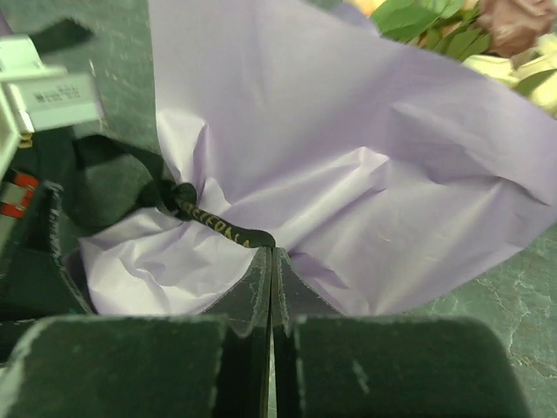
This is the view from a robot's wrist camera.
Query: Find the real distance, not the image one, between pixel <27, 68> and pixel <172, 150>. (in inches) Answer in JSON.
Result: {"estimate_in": 3.1}
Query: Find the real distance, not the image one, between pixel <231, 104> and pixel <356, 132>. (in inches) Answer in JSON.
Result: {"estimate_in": 2.8}
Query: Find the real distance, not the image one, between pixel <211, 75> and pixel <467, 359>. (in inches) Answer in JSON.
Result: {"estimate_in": 7.3}
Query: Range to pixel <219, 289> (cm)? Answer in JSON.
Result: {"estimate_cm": 20.6}
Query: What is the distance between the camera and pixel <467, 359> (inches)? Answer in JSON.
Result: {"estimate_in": 1.2}
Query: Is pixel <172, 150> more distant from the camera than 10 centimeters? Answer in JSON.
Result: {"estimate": true}
